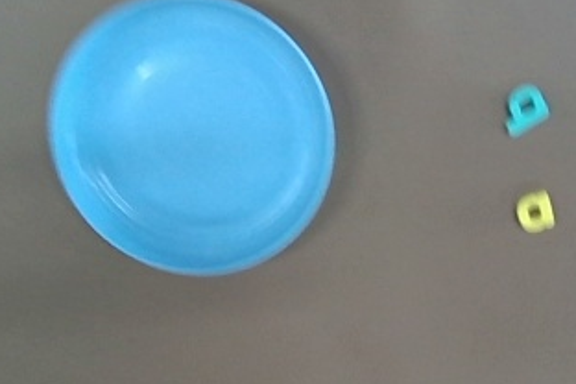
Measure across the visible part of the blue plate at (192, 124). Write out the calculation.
Real span ≈ 19.7 cm
Opposite edges: (50, 132), (333, 132)
Span in pixels = 333 - 50 = 283 px
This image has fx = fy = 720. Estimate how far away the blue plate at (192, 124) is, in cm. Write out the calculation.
Depth = focal length * real span / span in pixels = 720 * 19.7 / 283 = 50.1 cm
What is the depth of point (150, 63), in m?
0.504
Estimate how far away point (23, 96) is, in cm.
51.7
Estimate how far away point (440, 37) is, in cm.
49.9
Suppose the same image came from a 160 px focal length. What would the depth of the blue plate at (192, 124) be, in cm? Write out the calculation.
Depth = focal length * real span / span in pixels = 160 * 19.7 / 283 = 11.1 cm
